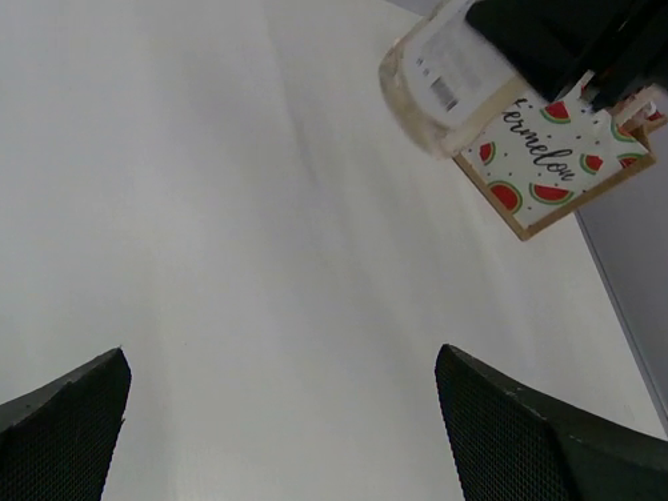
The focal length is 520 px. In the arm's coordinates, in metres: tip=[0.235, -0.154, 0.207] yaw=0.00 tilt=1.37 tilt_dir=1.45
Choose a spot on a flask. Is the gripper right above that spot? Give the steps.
Flask: pixel (438, 72)
Spot straight below the gripper: (121, 458)
Error right in the picture ≈ 0.135 m
Error up in the picture ≈ 0.229 m
Picture right, in the arm's axes = (cos(yaw), sin(yaw)) = (cos(0.00), sin(0.00)) = (1.000, 0.000)
Picture up, in the arm's axes = (-sin(yaw), cos(yaw)) = (0.000, 1.000)
Move = error right × picture right + error up × picture up = 0.135 × (1.000, 0.000) + 0.229 × (0.000, 1.000) = (0.135, 0.229) m
New position = tip + move = (0.235, -0.154) + (0.135, 0.229) = (0.370, 0.075) m
Length of the move = √(0.135² + 0.229²) = 0.266 m
Lined up (within 0.02 m)? 0.266 ≥ 0.02, so no
